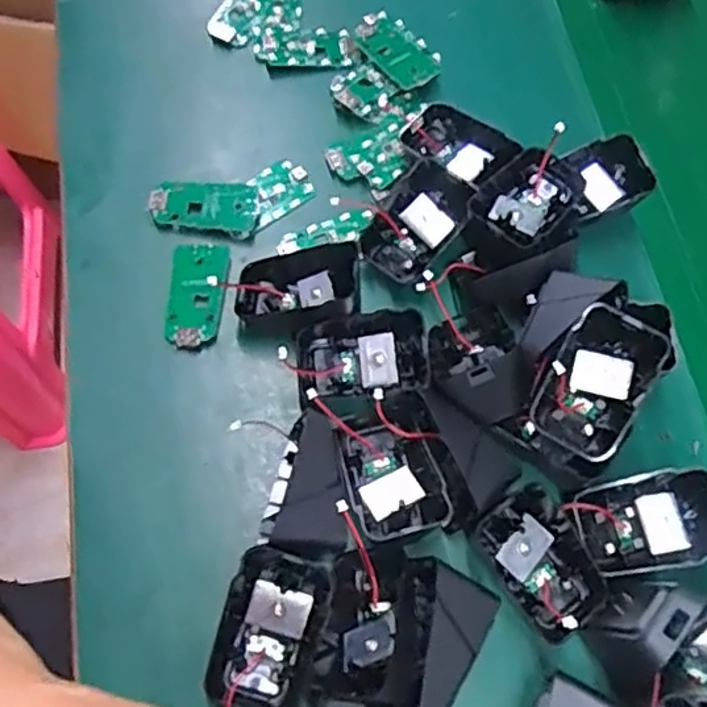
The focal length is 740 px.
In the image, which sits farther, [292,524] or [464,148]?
[464,148]

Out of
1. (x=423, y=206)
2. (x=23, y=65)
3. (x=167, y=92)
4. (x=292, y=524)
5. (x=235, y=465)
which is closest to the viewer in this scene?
(x=292, y=524)

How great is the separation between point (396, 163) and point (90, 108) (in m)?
0.202

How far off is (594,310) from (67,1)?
406 millimetres

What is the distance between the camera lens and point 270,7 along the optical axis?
20.02 inches

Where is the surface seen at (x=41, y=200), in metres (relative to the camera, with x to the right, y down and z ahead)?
(-0.459, -0.225, 1.091)

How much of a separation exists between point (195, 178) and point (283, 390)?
0.147 m

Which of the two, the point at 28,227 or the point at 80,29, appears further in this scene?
the point at 28,227

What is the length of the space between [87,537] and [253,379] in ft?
0.380

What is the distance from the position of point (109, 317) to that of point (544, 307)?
0.236m

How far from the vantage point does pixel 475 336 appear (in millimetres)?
422

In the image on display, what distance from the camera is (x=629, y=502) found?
1.261 feet

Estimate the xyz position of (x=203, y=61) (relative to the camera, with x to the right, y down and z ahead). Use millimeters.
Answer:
(-101, -197, 496)

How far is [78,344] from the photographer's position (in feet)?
1.333

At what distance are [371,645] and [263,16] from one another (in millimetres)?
407

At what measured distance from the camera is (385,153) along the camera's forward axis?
0.464 metres

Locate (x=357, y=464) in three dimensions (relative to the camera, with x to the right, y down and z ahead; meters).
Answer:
(0.002, 0.057, 0.380)

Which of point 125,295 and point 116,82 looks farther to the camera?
point 116,82

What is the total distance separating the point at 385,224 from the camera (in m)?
0.433

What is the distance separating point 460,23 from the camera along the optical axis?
0.525m

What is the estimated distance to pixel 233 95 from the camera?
48.6cm

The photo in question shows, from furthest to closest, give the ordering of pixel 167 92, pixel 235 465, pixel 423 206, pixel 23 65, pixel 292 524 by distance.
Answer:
pixel 23 65 → pixel 167 92 → pixel 423 206 → pixel 235 465 → pixel 292 524

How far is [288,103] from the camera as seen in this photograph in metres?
0.488
